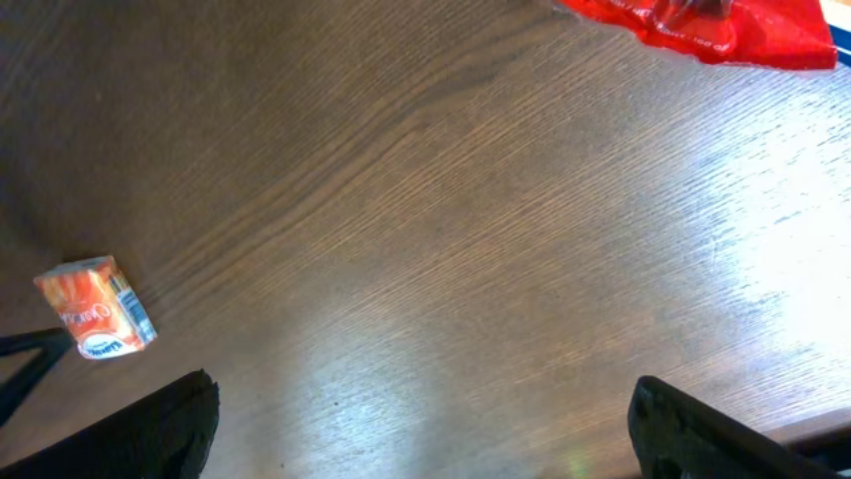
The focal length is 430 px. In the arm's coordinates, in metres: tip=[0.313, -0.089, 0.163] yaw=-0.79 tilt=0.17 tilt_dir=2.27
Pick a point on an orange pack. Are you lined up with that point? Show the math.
Orange pack: pixel (89, 294)
Spot straight below the gripper: (473, 181)
Offset right in the picture ≈ -0.268 m
Offset up in the picture ≈ -0.093 m
Picture right, in the arm's axes = (cos(yaw), sin(yaw)) = (cos(-0.79), sin(-0.79)) = (0.704, -0.710)
Picture up, in the arm's axes = (-sin(yaw), cos(yaw)) = (0.710, 0.704)
Move = offset right * picture right + offset up * picture up = -0.268 * (0.704, -0.710) + (-0.093) * (0.710, 0.704) = (-0.255, 0.125) m
New position = tip + move = (0.313, -0.089) + (-0.255, 0.125) = (0.058, 0.036) m
Distance to move = sqrt((-0.255)^2 + 0.125^2) = 0.284 m
Lined up (within 0.02 m)? 0.284 >= 0.02, so no
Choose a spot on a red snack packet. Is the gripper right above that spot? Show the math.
Red snack packet: pixel (758, 32)
Spot straight below the gripper: (473, 181)
Offset right in the picture ≈ 0.092 m
Offset up in the picture ≈ 0.075 m
Picture right, in the arm's axes = (cos(yaw), sin(yaw)) = (cos(-0.79), sin(-0.79)) = (0.704, -0.710)
Picture up, in the arm's axes = (-sin(yaw), cos(yaw)) = (0.710, 0.704)
Move = offset right * picture right + offset up * picture up = 0.092 * (0.704, -0.710) + 0.075 * (0.710, 0.704) = (0.118, -0.013) m
New position = tip + move = (0.313, -0.089) + (0.118, -0.013) = (0.431, -0.102) m
Distance to move = sqrt(0.118^2 + (-0.013)^2) = 0.119 m
Lined up (within 0.02 m)? 0.119 >= 0.02, so no
